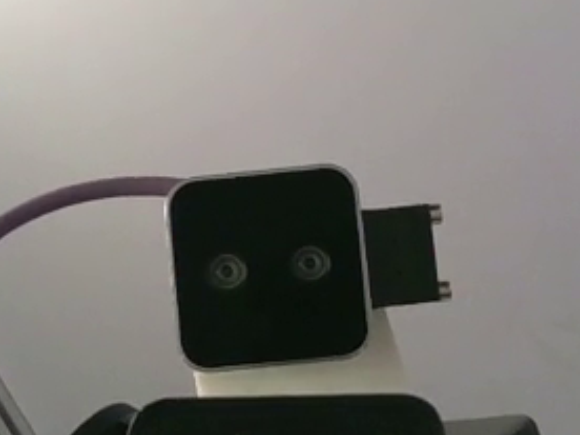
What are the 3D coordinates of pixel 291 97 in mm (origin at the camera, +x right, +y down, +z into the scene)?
(1, -76, 572)

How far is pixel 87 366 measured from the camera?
705 millimetres

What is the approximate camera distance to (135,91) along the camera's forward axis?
0.604 m

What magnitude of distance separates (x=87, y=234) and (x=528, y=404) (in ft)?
1.089

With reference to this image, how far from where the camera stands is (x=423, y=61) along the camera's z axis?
541mm

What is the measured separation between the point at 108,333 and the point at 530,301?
12.41 inches

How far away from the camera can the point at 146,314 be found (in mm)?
672

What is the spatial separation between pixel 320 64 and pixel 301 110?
32 millimetres

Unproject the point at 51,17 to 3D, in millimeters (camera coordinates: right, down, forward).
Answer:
(-162, -135, 607)

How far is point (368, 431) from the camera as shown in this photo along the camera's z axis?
8.5 centimetres

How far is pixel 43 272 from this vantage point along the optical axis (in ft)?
2.260

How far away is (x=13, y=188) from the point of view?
2.155 feet

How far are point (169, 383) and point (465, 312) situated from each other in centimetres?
23.8

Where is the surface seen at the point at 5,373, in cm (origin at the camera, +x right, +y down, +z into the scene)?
(-23.1, 12.6, 73.5)

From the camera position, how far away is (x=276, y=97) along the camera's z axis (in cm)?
57.6

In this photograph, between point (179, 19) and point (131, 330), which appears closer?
point (179, 19)

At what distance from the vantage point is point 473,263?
1.868 feet

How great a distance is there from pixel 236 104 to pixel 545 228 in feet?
0.687

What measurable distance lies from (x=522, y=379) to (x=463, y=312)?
58mm
